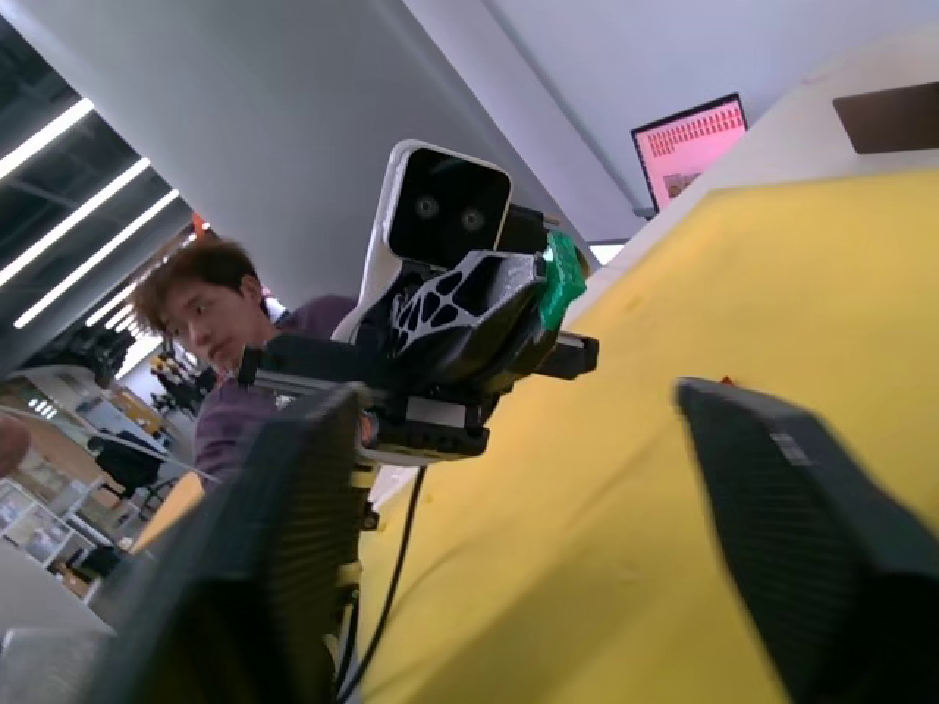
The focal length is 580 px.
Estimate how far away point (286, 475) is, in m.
0.070
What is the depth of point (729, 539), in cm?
8.8
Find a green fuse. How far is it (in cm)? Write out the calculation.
Position in the image: (565, 277)
Edge pixels: (559, 327), (569, 237)
Apparent size = sqrt((569 - 559)**2 + (327 - 237)**2) = 91 px
Actual size ~ 2.1 cm
Distance from the camera = focal length * actual size / apparent size = 580 * 2.1 / 91 = 13.4 cm
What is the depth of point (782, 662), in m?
0.075
